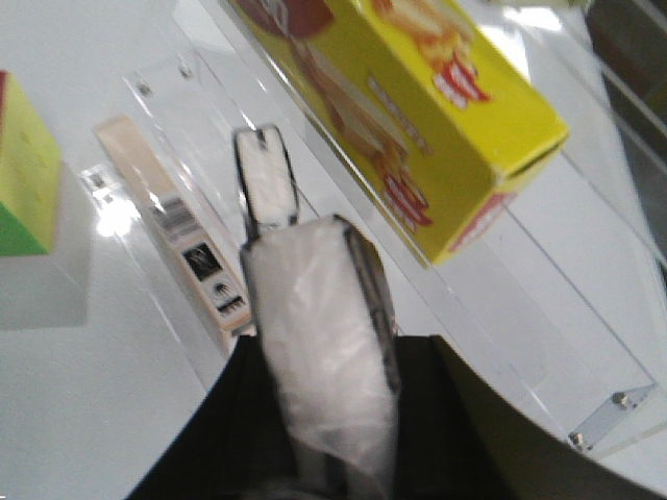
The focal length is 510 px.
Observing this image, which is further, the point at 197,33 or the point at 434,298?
the point at 197,33

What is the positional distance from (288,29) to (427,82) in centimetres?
9.0

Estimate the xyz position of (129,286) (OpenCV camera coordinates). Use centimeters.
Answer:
(-14.7, 3.6, 37.9)

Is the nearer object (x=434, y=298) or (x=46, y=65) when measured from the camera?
(x=434, y=298)

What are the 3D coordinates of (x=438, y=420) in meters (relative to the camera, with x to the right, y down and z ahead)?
(0.019, 0.032, 0.090)

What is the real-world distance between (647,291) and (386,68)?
37.2cm

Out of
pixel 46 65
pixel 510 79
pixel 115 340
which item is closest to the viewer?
pixel 510 79

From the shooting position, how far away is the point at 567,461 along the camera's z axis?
7.3 centimetres

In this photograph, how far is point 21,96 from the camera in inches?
13.26

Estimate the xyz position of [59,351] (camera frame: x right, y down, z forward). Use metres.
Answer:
(-0.184, 0.078, 0.353)

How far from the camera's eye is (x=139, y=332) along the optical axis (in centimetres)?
36.7

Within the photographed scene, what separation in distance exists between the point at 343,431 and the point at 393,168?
0.160 metres

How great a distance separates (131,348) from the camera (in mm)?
361

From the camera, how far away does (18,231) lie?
33.8 cm

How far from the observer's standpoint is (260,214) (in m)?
0.256

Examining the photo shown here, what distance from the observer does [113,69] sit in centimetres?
45.3

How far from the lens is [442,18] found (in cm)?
20.1

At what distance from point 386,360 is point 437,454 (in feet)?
0.058

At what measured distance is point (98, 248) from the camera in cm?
38.7

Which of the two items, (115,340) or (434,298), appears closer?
(115,340)

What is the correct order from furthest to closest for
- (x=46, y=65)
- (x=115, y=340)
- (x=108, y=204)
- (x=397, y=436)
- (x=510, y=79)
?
1. (x=46, y=65)
2. (x=108, y=204)
3. (x=115, y=340)
4. (x=510, y=79)
5. (x=397, y=436)

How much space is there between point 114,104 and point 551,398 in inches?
16.76

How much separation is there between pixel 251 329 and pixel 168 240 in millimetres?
73
